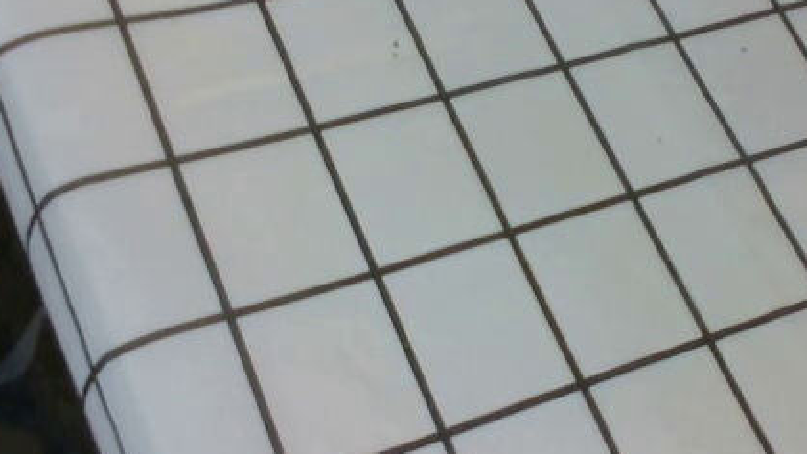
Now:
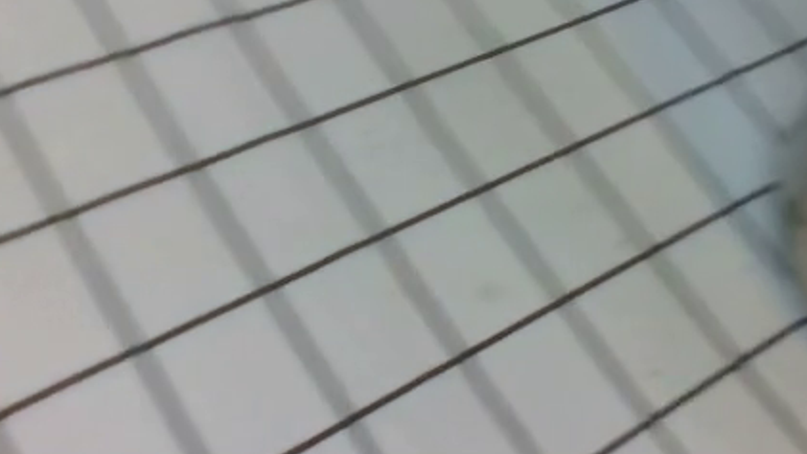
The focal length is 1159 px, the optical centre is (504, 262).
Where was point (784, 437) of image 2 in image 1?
out of view
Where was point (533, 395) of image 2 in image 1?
out of view
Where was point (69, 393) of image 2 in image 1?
[437, 267]
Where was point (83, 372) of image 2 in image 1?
[451, 249]
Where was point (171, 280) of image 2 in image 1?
[540, 173]
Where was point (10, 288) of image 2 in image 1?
[394, 157]
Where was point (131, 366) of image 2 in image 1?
[494, 251]
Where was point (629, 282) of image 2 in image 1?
out of view
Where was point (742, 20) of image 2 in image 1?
out of view
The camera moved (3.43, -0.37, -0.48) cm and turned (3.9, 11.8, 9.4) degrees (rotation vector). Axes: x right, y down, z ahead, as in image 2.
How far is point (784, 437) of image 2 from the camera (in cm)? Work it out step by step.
Same point in image 1: out of view, so can't triangulate
Estimated depth ~ 35.8 cm
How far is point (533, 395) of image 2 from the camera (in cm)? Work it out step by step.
Same point in image 1: out of view, so can't triangulate
Estimated depth ~ 34.3 cm
